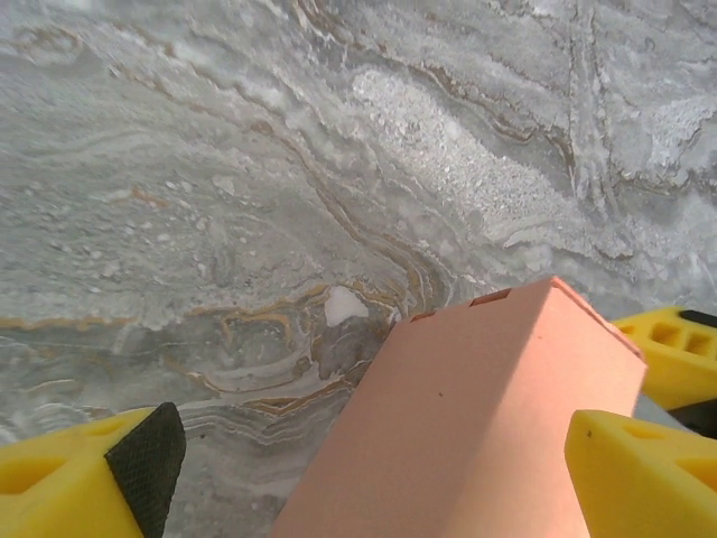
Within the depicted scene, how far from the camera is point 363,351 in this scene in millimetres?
205

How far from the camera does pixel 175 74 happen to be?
192 mm

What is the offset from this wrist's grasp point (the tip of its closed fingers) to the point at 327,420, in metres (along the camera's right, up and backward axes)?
(-0.017, -0.031, -0.099)

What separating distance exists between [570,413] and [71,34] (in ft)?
0.74

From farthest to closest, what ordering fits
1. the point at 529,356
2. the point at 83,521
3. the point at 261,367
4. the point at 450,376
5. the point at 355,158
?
the point at 355,158
the point at 261,367
the point at 450,376
the point at 529,356
the point at 83,521

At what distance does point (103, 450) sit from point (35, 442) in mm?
14

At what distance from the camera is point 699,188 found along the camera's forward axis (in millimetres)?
367

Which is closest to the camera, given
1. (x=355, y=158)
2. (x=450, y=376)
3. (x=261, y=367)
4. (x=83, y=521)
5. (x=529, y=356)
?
(x=83, y=521)

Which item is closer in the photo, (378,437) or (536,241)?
(378,437)

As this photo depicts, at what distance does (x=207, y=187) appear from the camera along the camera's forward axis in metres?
0.19

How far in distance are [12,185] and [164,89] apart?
0.229ft

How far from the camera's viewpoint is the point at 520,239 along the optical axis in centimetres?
26.4

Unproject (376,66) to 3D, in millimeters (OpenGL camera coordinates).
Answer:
(7, 112, -241)

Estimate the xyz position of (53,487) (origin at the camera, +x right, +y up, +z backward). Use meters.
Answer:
(-0.044, -0.030, -0.061)

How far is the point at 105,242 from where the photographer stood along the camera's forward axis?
16.7cm

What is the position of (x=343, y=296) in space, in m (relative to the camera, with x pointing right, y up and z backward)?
(-0.010, -0.012, -0.206)

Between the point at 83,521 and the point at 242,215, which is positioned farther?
the point at 242,215

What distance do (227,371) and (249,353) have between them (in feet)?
0.04

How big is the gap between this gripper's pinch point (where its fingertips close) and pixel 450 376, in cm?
4.9

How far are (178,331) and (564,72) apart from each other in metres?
0.31

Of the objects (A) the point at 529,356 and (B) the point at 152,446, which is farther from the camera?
(A) the point at 529,356

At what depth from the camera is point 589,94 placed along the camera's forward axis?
0.32 meters

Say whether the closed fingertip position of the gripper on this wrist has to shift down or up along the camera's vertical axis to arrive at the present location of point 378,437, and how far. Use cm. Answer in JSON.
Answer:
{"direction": "down", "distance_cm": 2.1}

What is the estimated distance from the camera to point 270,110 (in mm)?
208

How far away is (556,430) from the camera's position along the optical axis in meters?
0.11

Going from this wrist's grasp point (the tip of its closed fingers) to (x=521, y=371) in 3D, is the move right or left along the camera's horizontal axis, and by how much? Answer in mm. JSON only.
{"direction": "right", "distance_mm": 39}

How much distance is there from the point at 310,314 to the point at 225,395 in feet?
0.16
